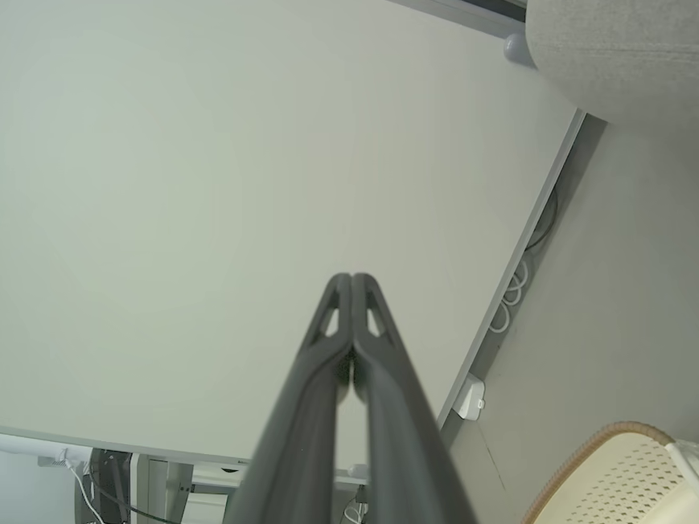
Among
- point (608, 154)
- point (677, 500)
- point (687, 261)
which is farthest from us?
point (608, 154)

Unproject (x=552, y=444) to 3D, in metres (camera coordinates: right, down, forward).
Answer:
(0.344, 0.311, 0.652)

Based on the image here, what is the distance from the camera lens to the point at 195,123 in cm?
60.4

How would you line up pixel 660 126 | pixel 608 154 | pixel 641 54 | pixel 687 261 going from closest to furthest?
pixel 641 54
pixel 660 126
pixel 687 261
pixel 608 154

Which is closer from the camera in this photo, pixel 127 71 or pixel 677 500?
pixel 677 500

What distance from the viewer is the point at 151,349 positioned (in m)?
0.77

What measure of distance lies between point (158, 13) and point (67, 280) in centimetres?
46.9

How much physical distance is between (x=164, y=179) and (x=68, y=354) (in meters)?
0.41

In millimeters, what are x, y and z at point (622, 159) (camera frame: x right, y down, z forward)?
(447, -168, 627)

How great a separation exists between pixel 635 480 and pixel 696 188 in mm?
379

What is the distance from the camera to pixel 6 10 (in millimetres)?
520

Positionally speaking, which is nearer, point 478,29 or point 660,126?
point 660,126

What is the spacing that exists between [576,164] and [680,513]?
0.57 meters

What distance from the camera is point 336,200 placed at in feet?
2.21

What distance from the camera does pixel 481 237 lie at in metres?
0.73

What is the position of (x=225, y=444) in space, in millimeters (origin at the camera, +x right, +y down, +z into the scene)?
(-281, 414, 885)

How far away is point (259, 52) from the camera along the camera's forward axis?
57.2cm

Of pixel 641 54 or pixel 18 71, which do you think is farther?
pixel 18 71

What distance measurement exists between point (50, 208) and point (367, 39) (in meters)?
0.57

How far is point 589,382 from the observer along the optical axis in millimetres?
607

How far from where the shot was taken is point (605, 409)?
0.57 meters

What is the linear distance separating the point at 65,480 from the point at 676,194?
1516 millimetres

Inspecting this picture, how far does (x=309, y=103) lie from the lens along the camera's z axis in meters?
0.61
